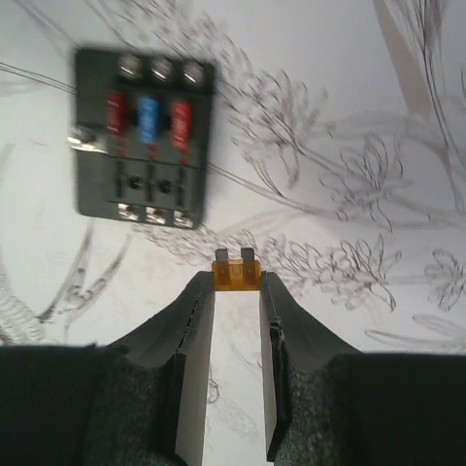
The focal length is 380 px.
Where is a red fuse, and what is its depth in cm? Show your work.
Location: (181, 111)
Edges: (181, 100), (181, 149)
Apparent size = 149 - 100 = 49 px
True size ≈ 2.1 cm
Distance = focal length × true size / apparent size = 380 × 2.1 / 49 = 16.3 cm
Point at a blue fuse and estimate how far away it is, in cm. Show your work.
Location: (148, 104)
Edges: (149, 96), (149, 144)
Apparent size = 144 - 96 = 48 px
True size ≈ 2.0 cm
Distance = focal length × true size / apparent size = 380 × 2.0 / 48 = 15.8 cm
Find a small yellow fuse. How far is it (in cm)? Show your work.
Location: (236, 274)
Edges: (212, 269), (260, 269)
Apparent size = 260 - 212 = 48 px
True size ≈ 1.8 cm
Distance = focal length × true size / apparent size = 380 × 1.8 / 48 = 14.2 cm
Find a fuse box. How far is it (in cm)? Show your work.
Location: (139, 136)
Edges: (130, 220), (145, 52)
Apparent size = √((145 - 130)² + (220 - 52)²) = 169 px
True size ≈ 8.5 cm
Distance = focal length × true size / apparent size = 380 × 8.5 / 169 = 19.1 cm
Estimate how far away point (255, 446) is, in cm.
27.1
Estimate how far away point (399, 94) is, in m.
0.18
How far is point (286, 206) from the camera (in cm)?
20.6
